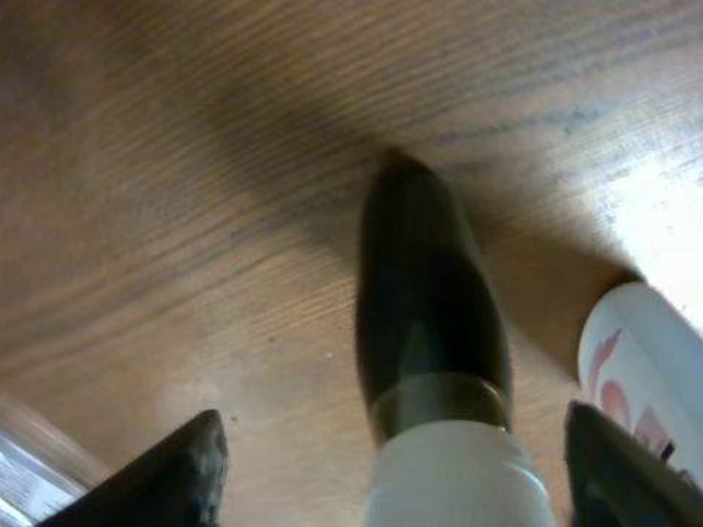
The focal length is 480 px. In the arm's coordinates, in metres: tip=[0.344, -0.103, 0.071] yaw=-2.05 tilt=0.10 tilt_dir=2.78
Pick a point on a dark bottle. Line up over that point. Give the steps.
Dark bottle: at (434, 374)
Where the gripper would land: (375, 244)
Offset right in the image ≈ 0.012 m
Offset up in the image ≈ 0.012 m (measured in the arm's xy plane; from this camera angle, the point appears below the landing spot)
Image right, in the arm's axes = (cos(yaw), sin(yaw)) = (cos(-2.05), sin(-2.05)) = (-0.461, -0.887)
Image up, in the arm's axes = (-sin(yaw), cos(yaw)) = (0.887, -0.461)
Move = offset right · image right + offset up · image up = 0.012 · (-0.461, -0.887) + 0.012 · (0.887, -0.461) = (0.005, -0.016) m
Goal = tip + move = (0.344, -0.103) + (0.005, -0.016) = (0.349, -0.119) m
Length of the move = √(0.005² + (-0.016)²) = 0.017 m
Already lined up (within 0.02 m)? 0.017 < 0.02, so yes
